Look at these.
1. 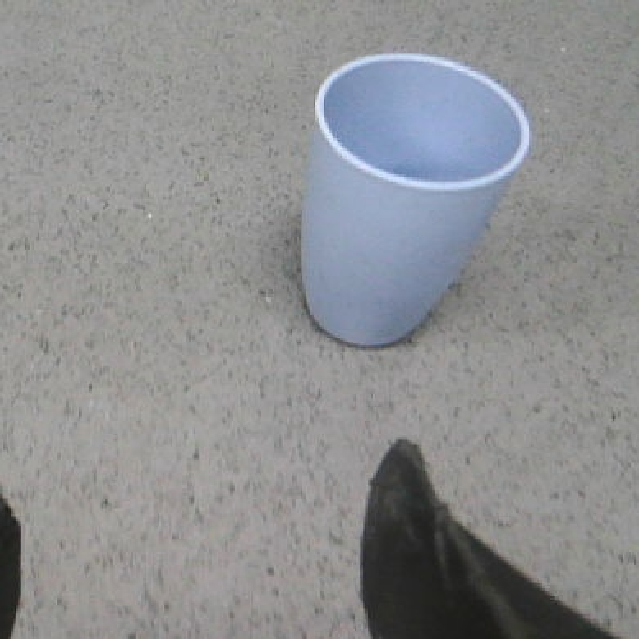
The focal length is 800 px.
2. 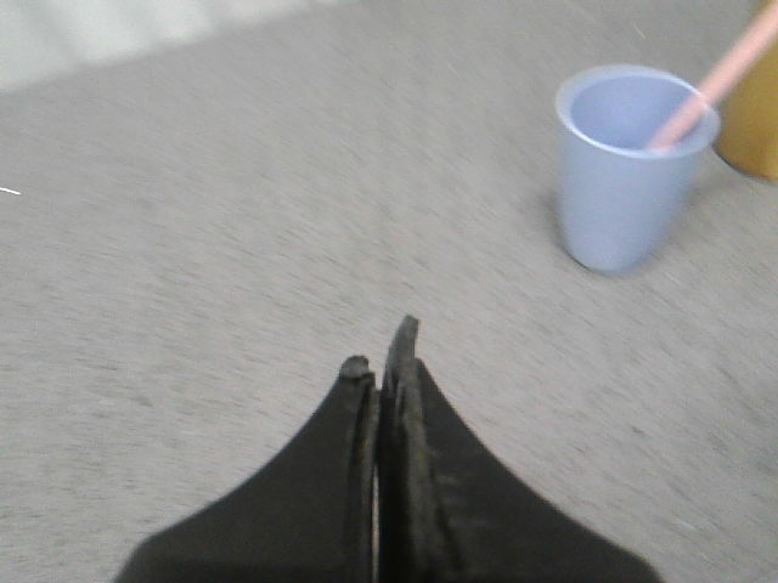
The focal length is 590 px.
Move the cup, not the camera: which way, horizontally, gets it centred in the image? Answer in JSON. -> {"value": "left"}
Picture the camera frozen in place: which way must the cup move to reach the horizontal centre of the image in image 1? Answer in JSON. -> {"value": "left"}
